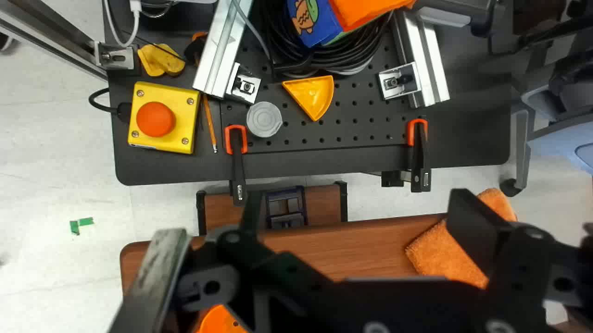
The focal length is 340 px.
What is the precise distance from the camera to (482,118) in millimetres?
531

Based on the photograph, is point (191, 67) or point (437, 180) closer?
point (191, 67)

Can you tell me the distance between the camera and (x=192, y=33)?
43.6cm

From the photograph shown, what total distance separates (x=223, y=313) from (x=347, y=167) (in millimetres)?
270

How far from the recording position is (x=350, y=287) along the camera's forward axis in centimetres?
8.9

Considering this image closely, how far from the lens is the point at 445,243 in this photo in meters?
0.521

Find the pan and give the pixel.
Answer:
(217, 321)

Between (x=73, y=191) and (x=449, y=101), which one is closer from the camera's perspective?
(x=449, y=101)

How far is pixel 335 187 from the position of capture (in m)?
1.229

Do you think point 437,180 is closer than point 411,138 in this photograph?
No

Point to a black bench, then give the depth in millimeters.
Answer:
(324, 162), 500 millimeters

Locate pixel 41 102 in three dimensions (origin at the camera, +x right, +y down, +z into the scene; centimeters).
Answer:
(-78.7, -20.1, 104.8)

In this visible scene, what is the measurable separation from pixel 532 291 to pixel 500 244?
0.140 ft

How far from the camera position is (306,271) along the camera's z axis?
9.2 cm

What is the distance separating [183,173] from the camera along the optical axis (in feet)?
1.532

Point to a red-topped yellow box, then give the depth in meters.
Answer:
(167, 115), 0.368 meters

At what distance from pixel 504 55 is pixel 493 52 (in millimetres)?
26

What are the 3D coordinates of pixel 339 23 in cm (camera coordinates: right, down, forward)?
(4.7, -15.8, 37.1)

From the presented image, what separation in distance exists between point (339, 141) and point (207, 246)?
39.1 cm

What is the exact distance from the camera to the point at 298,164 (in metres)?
0.494
